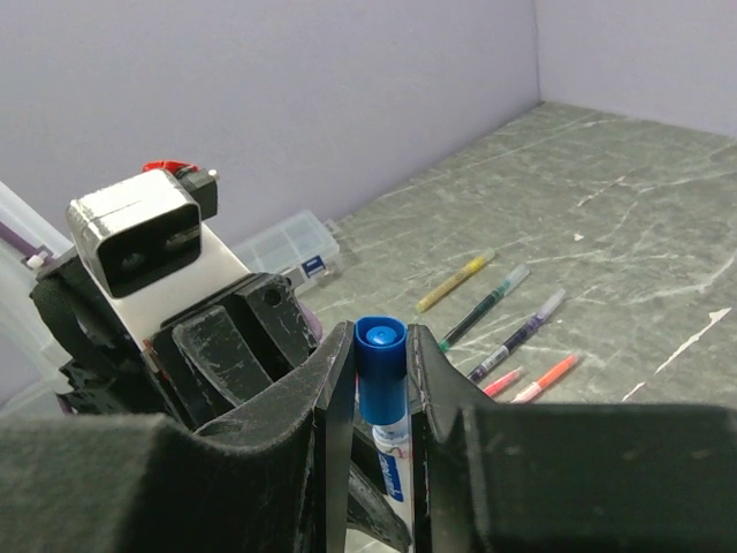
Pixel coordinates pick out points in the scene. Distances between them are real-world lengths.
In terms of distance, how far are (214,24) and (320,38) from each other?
0.139 m

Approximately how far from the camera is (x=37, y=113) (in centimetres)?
58.0

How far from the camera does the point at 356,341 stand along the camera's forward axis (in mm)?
136

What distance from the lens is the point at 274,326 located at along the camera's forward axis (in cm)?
22.0

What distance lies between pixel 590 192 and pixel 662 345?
26.6 cm

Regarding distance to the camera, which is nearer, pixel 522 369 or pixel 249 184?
pixel 522 369

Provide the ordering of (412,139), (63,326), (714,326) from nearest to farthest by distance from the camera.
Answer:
(63,326)
(714,326)
(412,139)

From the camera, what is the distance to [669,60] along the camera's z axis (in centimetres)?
64.4

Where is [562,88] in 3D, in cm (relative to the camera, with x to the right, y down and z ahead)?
(33.7, -32.7, 84.1)

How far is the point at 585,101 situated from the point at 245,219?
0.585 metres

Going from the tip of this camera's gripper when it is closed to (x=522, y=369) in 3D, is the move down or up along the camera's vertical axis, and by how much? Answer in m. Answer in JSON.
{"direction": "down", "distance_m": 0.066}

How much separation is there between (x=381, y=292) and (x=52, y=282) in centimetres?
38.9

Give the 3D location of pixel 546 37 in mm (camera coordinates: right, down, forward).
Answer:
(301, -405, 820)

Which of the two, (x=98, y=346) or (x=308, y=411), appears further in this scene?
(x=98, y=346)

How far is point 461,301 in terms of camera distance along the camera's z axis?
54.7 centimetres

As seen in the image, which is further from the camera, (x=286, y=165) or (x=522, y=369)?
(x=286, y=165)

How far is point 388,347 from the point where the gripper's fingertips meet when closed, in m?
0.011

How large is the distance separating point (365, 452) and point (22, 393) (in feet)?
2.212

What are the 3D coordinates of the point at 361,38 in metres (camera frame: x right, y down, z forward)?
(-0.010, -0.338, 0.708)

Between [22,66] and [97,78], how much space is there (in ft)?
0.225

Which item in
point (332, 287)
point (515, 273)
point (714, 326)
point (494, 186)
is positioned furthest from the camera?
point (494, 186)

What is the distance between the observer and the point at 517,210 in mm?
646

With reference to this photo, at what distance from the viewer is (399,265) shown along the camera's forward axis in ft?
2.098

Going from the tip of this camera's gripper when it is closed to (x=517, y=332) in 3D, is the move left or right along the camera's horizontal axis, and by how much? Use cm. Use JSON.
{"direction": "right", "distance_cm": 13.9}

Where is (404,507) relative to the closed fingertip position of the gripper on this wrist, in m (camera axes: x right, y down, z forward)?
(0.008, 0.066, 0.032)

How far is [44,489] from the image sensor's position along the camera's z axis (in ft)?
0.110

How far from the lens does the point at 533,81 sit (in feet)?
2.892
